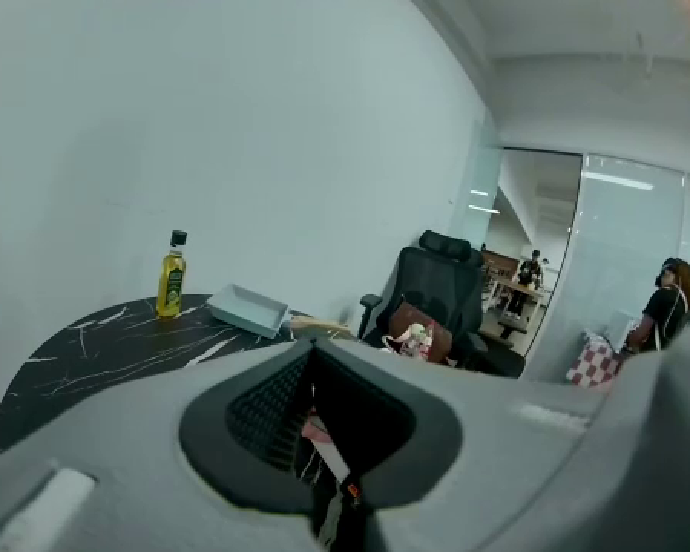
Measured from the camera, pixel (141, 269) is sixty-five centimetres away.
From the viewpoint of this photo, pixel (450, 82) is one hundred thirty centimetres away.
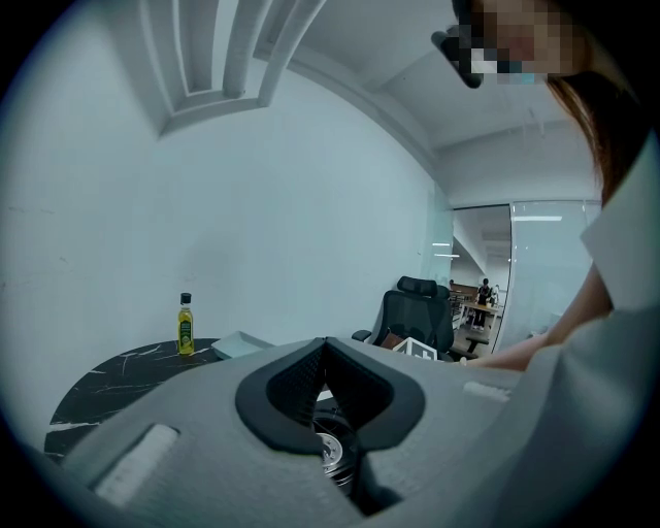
Measured from the camera, pixel (433, 187) is one hundred seventy-eight centimetres away.
From the viewpoint of this photo, pixel (367, 178) is one hundred fifteen centimetres away.
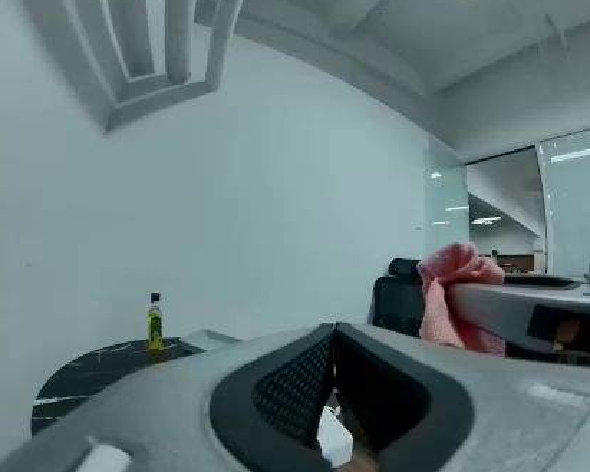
Measured from the camera, pixel (293, 237) is one hundred thirty-three centimetres away.
From the viewpoint of this photo, pixel (295, 168) is one hundred thirty-four centimetres away.
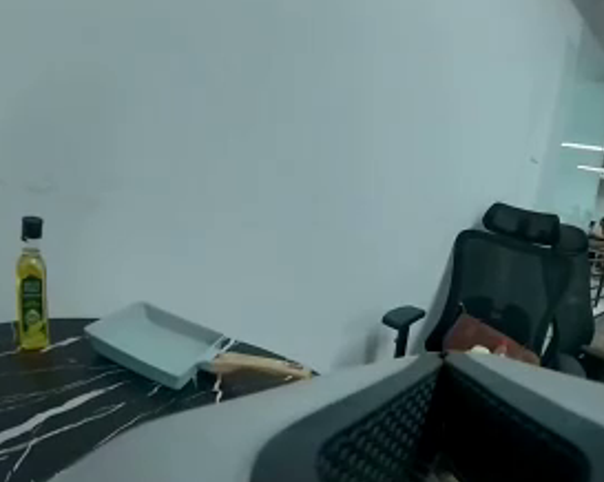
Measured from the camera, pixel (454, 153) is one hundred twenty-two centimetres away.
From the viewpoint of this photo, pixel (408, 175) is one hundred sixteen centimetres away.
